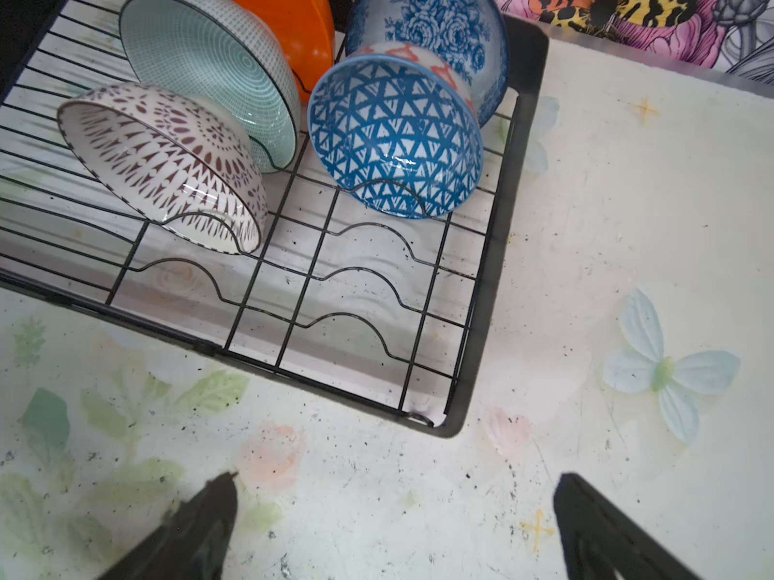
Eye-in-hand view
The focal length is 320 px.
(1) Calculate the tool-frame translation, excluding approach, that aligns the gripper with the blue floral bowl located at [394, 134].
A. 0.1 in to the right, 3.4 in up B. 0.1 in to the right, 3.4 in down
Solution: A.
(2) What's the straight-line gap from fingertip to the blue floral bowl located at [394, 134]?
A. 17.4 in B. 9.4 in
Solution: B.
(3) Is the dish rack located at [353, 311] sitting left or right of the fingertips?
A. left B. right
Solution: A.
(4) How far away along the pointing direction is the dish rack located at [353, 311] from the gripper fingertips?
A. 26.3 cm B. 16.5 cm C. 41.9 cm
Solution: B.
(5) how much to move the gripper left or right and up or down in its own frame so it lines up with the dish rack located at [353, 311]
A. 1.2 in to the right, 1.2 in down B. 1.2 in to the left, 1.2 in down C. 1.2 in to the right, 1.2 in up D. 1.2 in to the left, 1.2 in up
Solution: B.
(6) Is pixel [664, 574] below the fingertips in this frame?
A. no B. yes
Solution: B.
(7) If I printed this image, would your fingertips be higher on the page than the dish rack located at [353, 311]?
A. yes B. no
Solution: B.
